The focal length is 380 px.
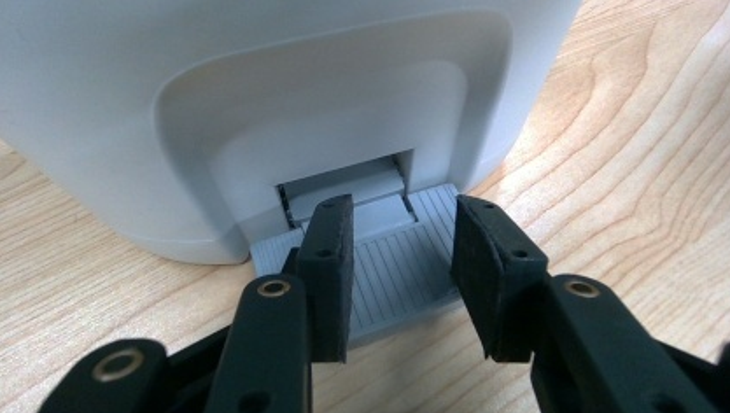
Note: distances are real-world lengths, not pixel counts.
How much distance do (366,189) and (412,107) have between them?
34mm

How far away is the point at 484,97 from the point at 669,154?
105 mm

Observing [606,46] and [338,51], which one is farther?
[606,46]

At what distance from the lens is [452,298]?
0.098 m

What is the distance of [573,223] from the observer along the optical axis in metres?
0.130

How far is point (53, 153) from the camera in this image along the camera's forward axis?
7.3 centimetres

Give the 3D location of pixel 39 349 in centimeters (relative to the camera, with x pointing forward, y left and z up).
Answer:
(10.9, 9.4, -4.1)

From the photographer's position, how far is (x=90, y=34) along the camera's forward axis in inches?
2.04

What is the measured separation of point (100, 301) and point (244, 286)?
0.044 m

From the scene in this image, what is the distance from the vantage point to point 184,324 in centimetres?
11.3

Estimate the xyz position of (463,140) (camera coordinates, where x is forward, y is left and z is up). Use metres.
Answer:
(0.111, -0.029, 0.019)

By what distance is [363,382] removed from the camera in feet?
0.335

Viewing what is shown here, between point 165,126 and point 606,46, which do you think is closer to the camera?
point 165,126

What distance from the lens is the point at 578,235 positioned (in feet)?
0.419

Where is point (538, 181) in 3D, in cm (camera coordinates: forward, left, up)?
(14.1, -6.5, 0.9)

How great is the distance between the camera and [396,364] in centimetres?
10.5

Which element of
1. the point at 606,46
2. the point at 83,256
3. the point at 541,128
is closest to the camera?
the point at 83,256

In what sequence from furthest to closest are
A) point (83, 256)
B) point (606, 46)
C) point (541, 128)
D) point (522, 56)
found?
point (606, 46) > point (541, 128) > point (83, 256) > point (522, 56)

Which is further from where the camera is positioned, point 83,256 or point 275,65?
point 83,256

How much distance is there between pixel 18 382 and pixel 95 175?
7.2cm

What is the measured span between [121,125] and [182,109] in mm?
11

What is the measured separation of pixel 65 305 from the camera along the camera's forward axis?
0.381 ft

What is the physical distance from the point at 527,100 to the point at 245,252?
0.311ft
